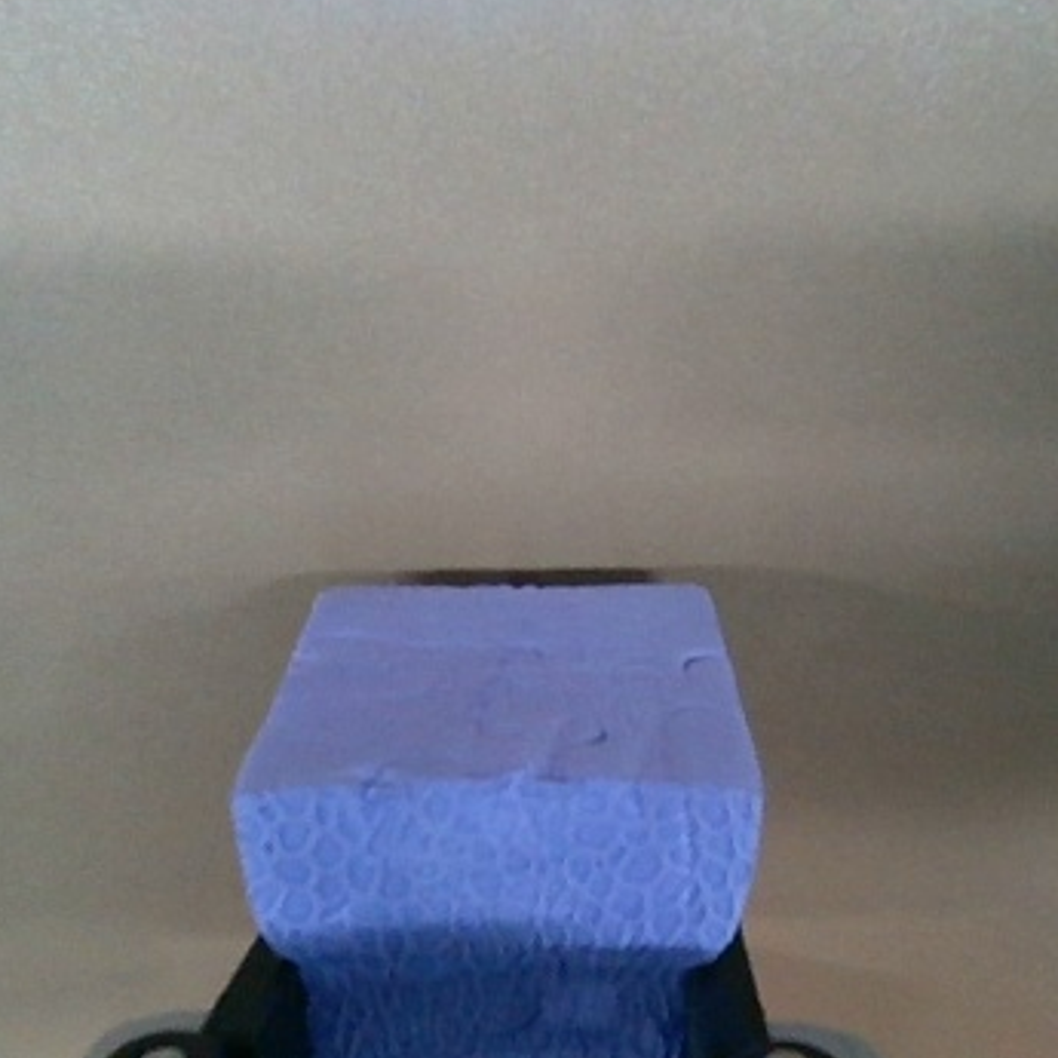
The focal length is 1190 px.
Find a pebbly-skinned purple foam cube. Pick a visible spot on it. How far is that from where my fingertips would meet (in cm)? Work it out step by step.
Where the fingertips would meet: pixel (505, 1002), depth ≈ 16.4 cm
Pebbly-skinned purple foam cube: pixel (498, 786), depth ≈ 12.8 cm
Forward = object depth − fingertip depth = 12.8 − 16.4 = -3.6 cm
Right of the fingertips ≈ 0.2 cm
Down from the fingertips ≈ -3.7 cm
Straight-line distance = √(forward² + right² + down²) = √((-3.6)² + 0.2² + (-3.7)²) = 5.2 cm
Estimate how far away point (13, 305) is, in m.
0.179
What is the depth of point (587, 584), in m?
0.200
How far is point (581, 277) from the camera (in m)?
0.181
